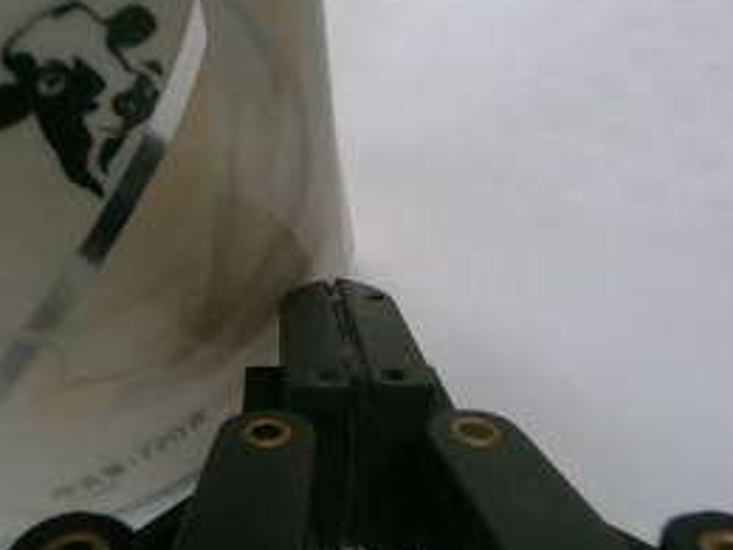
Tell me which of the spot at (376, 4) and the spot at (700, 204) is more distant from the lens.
Farther: the spot at (376, 4)
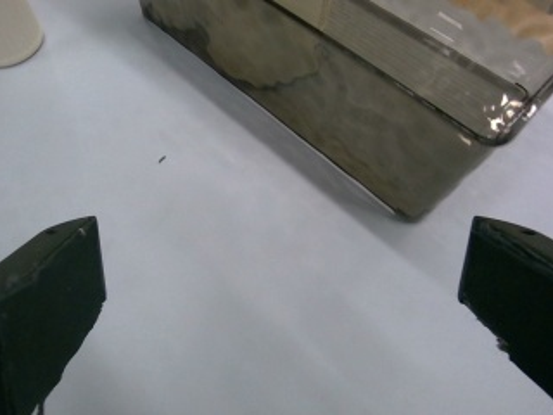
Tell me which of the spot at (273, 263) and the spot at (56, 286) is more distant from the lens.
Farther: the spot at (273, 263)
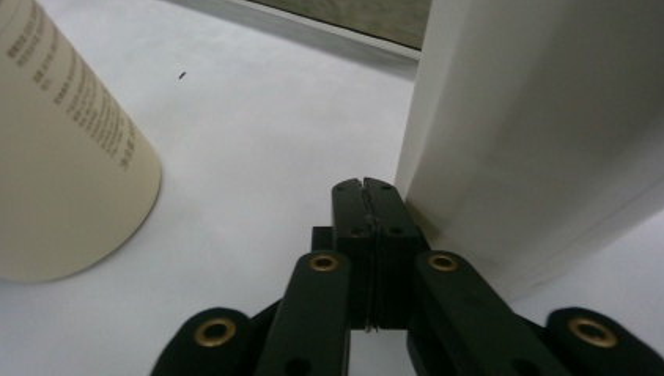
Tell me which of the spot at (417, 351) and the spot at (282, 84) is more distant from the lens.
Farther: the spot at (282, 84)
